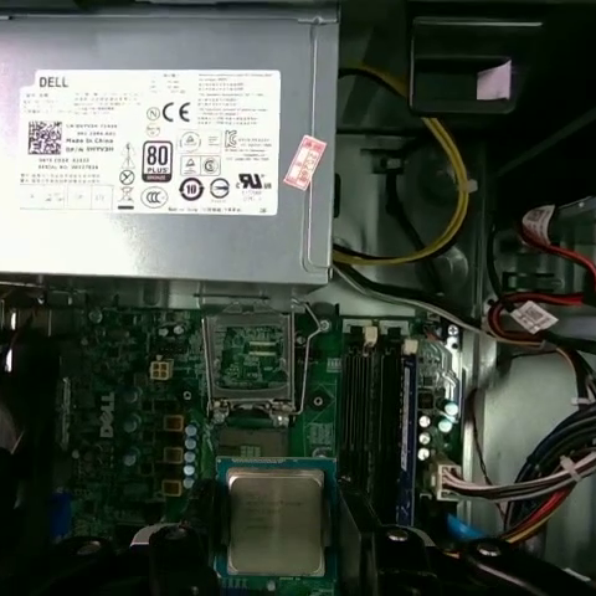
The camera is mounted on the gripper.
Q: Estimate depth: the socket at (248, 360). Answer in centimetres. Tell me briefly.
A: In camera coordinates, the socket at (248, 360) has a depth of 28cm.
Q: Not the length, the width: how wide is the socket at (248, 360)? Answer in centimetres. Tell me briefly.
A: To fit around the socket at (248, 360), the fingers should spread 5cm.
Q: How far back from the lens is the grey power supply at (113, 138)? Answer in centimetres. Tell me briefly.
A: Measured from the camera, the grey power supply at (113, 138) is 14cm away.
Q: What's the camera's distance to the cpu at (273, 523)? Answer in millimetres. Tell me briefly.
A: The distance between the lens and the cpu at (273, 523) is 151mm.
